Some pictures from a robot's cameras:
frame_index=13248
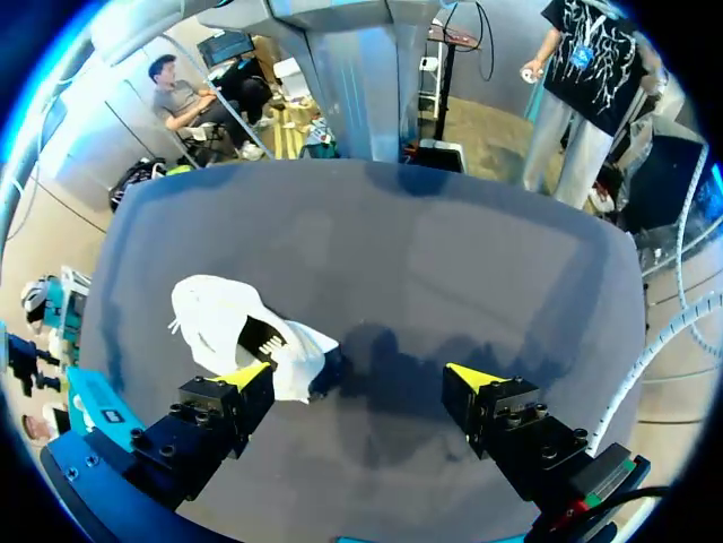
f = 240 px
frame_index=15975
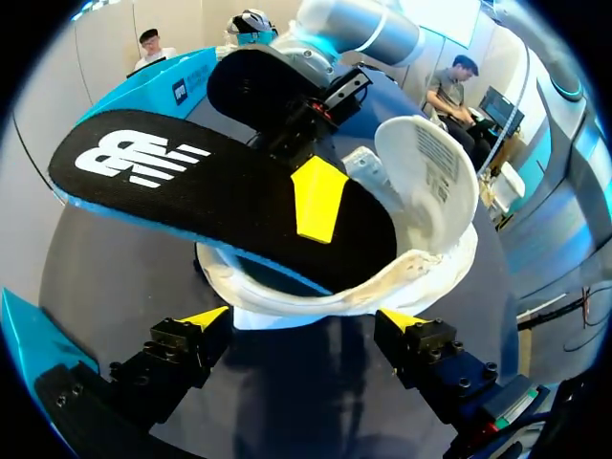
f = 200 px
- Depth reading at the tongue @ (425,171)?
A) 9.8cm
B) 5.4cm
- A)
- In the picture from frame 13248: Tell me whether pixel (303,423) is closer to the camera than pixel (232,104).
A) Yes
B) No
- A)
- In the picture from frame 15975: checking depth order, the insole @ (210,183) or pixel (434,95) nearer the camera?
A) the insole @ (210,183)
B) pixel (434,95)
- A)
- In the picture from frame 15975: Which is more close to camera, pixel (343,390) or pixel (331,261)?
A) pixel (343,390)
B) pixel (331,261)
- B)
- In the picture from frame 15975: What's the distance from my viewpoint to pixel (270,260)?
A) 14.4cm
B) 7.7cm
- B)
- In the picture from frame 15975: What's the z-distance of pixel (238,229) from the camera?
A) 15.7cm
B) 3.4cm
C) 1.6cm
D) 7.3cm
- D)
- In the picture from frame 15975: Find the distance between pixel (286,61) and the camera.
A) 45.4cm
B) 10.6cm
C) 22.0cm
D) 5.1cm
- B)
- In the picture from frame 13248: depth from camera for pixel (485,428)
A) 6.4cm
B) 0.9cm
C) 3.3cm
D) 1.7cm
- A)
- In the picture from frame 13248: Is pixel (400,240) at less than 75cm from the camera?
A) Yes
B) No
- A)
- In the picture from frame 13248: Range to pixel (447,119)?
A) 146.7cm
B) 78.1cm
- A)
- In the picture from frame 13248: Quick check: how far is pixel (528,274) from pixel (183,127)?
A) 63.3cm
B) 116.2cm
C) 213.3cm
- C)
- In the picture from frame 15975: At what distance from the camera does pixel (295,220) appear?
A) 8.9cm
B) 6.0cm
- A)
